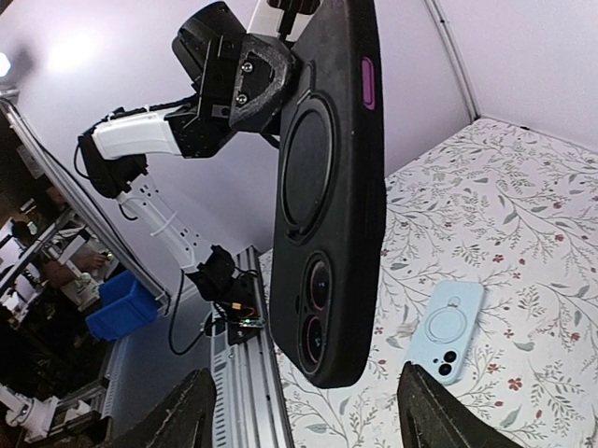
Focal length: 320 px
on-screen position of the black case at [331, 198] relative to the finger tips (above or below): Above
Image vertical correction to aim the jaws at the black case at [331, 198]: Up
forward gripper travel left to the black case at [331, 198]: 2.5 centimeters
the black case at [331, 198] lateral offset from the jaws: Right 0.8 centimeters
